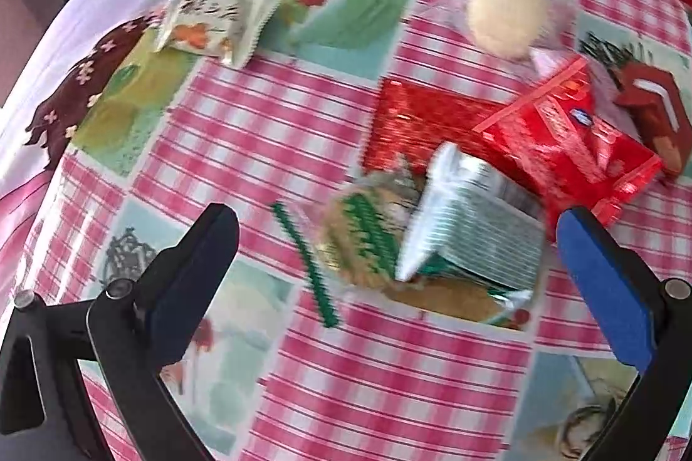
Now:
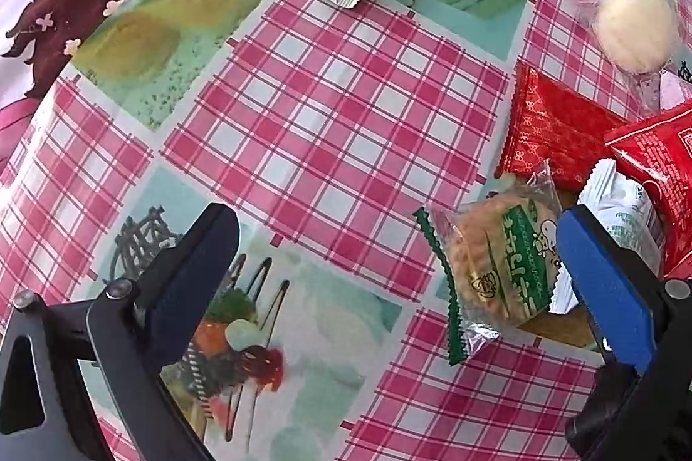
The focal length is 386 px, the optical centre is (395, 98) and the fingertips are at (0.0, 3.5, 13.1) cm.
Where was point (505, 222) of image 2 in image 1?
[345, 207]
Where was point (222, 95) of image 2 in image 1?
[165, 147]
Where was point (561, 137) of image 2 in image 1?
[421, 133]
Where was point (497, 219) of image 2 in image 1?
[338, 205]
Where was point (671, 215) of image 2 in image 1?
[538, 185]
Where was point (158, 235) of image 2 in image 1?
[131, 245]
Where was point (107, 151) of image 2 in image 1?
[98, 196]
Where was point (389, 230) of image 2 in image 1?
[278, 226]
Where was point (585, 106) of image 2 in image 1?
[452, 101]
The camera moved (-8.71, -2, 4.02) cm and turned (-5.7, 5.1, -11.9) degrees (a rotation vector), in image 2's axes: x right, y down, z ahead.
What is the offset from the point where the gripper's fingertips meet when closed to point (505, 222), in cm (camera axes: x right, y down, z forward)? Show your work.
Same point in image 1: (345, 207)
Lens distortion: small
Without the rotation = (345, 207) rotated by (5.7, -5.1, 11.9) degrees = (294, 152)
Parallax in x = 294 - 505 = -211 px
Pixels from centre = 294 - 395 = -101 px
Depth = (focal length × move right - pixels from centre × move ahead) / parallax = (386 × (-8.71) - (-101) × 4.02) / (-211) = (-3362.06 - (-406.02)) / (-211) = -2956.04 / (-211) = 14.0 cm
Right of the camera ≈ 4.3 cm
Down from the camera ≈ 4.8 cm
From the fingertips = (right, down, depth) - fingertips = (4.3, 4.8, 14.0) - (0.0, 3.5, 13.1) = (4.3, 1.3, 0.9) cm
Would closing now pinch that exact spot? maybe
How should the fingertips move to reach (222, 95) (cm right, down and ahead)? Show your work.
Same point in image 1: (165, 147)
Lens distortion: too large to triangulate
Depth ≈ 15.5 cm
Right of the camera ≈ -7.4 cm
Down from the camera ≈ -0.1 cm
From the fingertips = (right, down, depth) - fingertips = (-7.4, -0.1, 15.5) - (0.0, 3.5, 13.1) = (-7.4, -3.6, 2.4) cm
Would closing now pinch that exact spot? no
